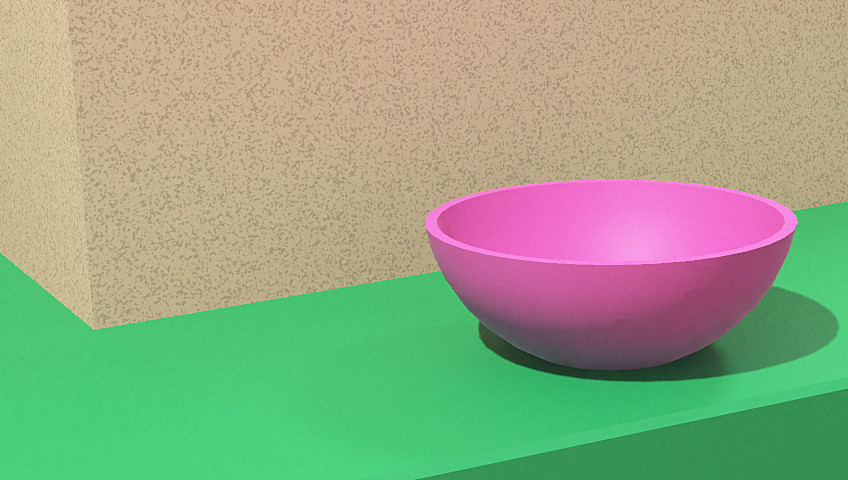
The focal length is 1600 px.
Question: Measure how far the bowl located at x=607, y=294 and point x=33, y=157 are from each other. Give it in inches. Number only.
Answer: 7.6

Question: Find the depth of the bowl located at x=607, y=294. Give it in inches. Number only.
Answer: 14.2

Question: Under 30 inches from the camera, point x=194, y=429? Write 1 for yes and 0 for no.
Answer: 1

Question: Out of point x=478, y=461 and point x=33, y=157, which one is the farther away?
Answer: point x=33, y=157

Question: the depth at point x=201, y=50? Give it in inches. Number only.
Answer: 17.1

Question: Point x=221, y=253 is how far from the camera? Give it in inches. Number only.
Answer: 17.7

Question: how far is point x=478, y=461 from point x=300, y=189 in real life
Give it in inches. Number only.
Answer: 5.6

